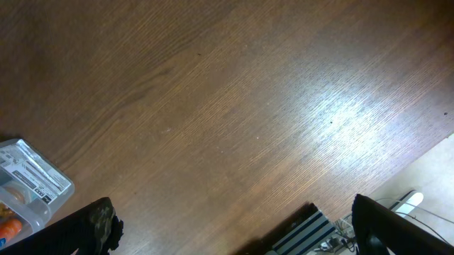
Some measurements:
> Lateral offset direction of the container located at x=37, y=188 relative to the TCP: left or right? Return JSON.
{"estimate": "left"}
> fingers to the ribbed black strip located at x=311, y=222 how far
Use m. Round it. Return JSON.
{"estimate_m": 0.36}
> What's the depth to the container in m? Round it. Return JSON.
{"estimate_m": 0.29}
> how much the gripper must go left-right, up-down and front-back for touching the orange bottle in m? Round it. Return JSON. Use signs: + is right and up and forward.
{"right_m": -0.33, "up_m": -0.22, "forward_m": 0.18}
